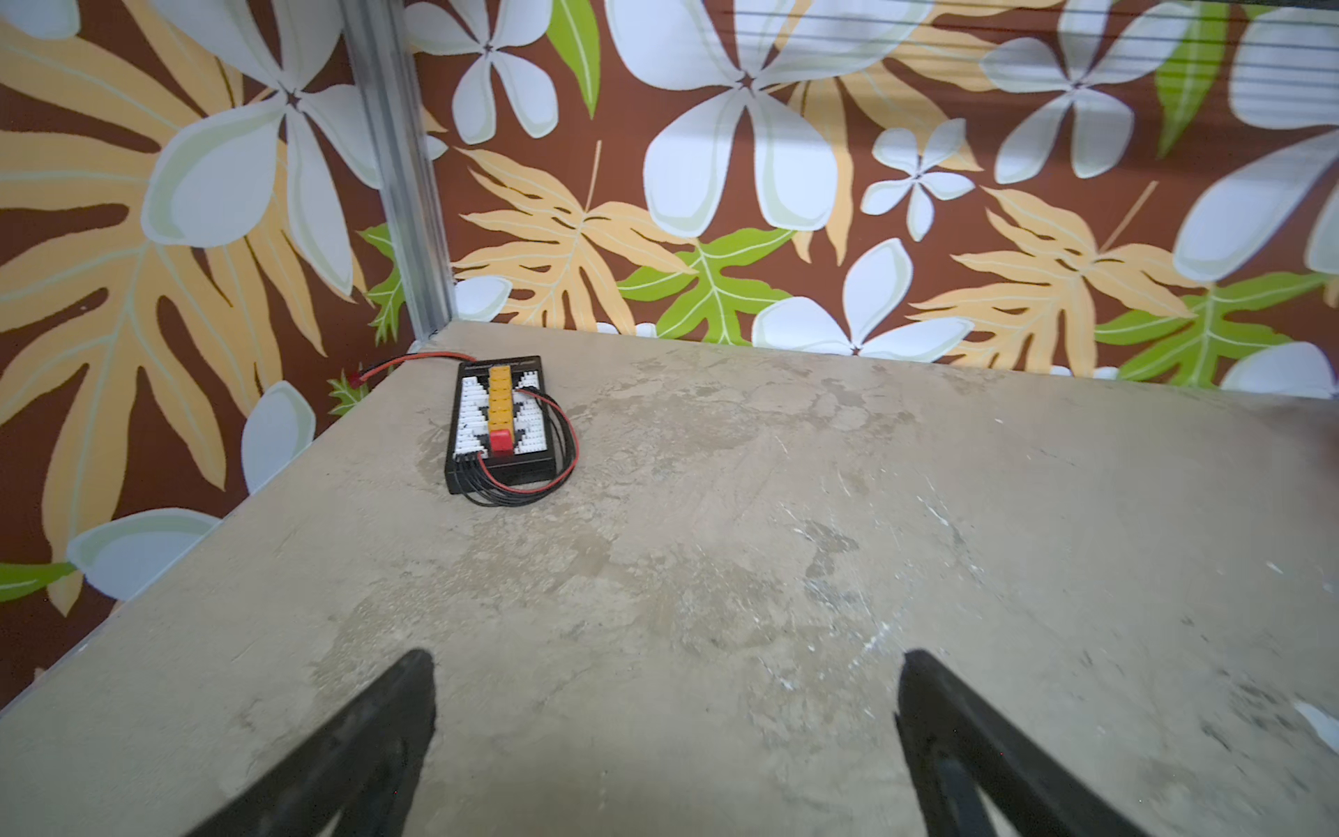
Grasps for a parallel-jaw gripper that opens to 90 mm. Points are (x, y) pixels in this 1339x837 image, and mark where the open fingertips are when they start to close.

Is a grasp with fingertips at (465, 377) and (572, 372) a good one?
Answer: No

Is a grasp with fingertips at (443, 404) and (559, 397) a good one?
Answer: Yes

